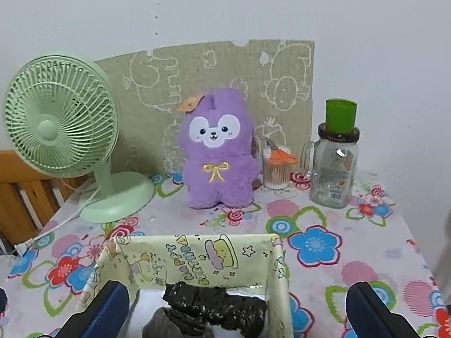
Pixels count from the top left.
- In a horizontally flipped copy of this image, which side of the green lid would the light green desk fan be on, right or left?
- Right.
- Rotating the image by a half turn, which half holds the green lid, left or right?
- Left.
- If the arm slides the purple plush rabbit to the left in the image, does that move it away from or toward the light green desk fan?
- Toward.
- For a close-range photo scan at the same distance, which of the purple plush rabbit or the green lid would take fewer shots to cover completely?
- The green lid.
